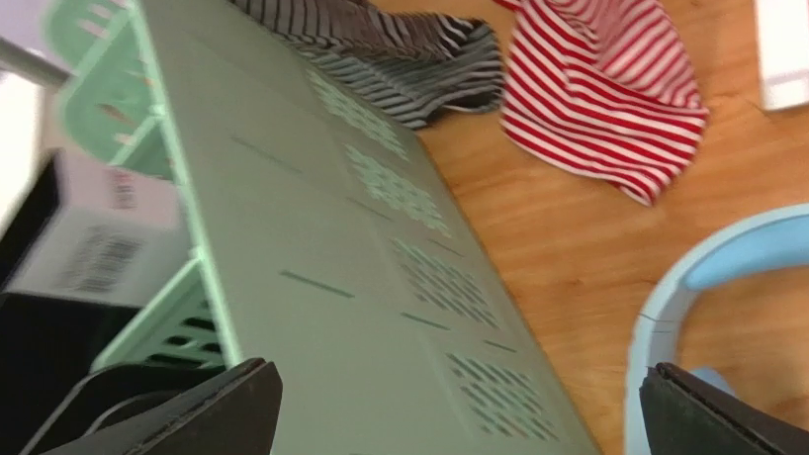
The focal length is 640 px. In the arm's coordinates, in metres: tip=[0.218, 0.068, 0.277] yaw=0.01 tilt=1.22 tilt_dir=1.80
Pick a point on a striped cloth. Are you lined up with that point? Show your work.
Striped cloth: at (604, 113)
Going straight down, the gripper lands at: (704, 438)
Offset right in the picture ≈ -0.039 m
Offset up in the picture ≈ 0.218 m
Picture right, in the arm's axes = (cos(yaw), sin(yaw)) = (cos(0.01), sin(0.01)) = (1.000, 0.010)
Picture up, in the arm's axes = (-sin(yaw), cos(yaw)) = (-0.010, 1.000)
Move = offset right × picture right + offset up × picture up = -0.039 × (1.000, 0.010) + 0.218 × (-0.010, 1.000) = (-0.041, 0.218) m
Target = tip + move = (0.218, 0.068) + (-0.041, 0.218) = (0.177, 0.286) m
Length of the move = √((-0.041)² + 0.218²) = 0.222 m
Lined up (within 0.02 m)? 0.222 ≥ 0.02, so no
